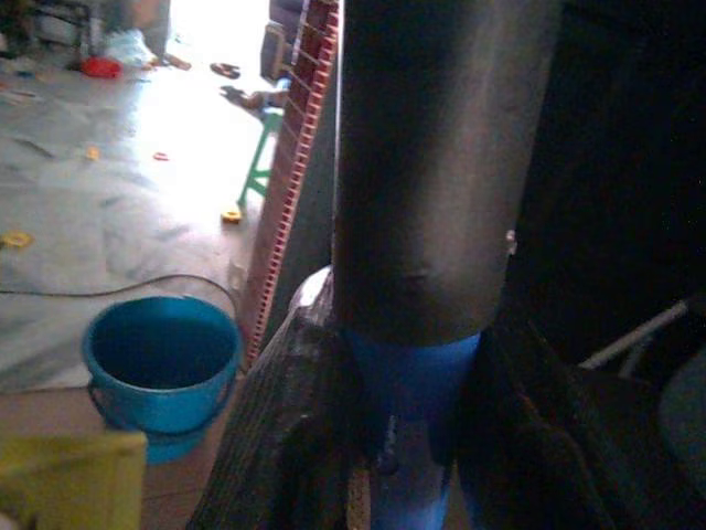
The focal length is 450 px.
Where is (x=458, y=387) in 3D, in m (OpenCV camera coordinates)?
(0.016, 0.019, 0.069)

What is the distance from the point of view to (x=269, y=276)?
1.010 metres

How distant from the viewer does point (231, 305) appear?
4.368ft

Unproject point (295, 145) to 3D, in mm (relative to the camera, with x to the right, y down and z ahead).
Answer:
(-118, -231, 905)

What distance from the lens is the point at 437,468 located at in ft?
0.256

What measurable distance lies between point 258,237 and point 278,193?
0.548 ft

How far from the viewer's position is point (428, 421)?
7.1cm

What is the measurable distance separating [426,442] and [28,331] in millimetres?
1253

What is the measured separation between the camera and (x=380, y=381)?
6.7 cm

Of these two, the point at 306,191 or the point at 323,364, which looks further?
the point at 306,191

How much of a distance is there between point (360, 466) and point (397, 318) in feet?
0.093

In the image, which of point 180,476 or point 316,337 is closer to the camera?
point 316,337

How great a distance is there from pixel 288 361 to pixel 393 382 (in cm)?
1.6

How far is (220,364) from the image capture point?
919mm

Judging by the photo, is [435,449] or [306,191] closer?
[435,449]

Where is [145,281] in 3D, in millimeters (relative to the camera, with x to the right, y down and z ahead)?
(-612, 62, 1318)

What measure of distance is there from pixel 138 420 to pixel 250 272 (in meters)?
0.478

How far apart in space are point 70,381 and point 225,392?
40.3cm

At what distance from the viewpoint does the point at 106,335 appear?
84.1 centimetres

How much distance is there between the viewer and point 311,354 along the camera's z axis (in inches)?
2.45

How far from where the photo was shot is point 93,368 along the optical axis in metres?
0.748
